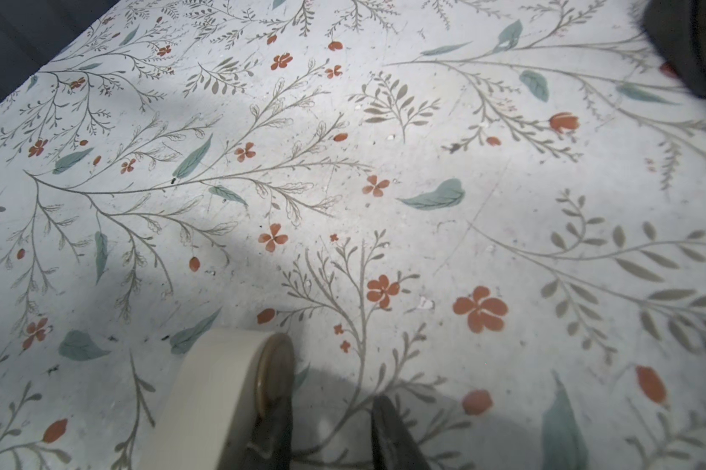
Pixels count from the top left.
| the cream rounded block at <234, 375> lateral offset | 1.1 inches to the left |
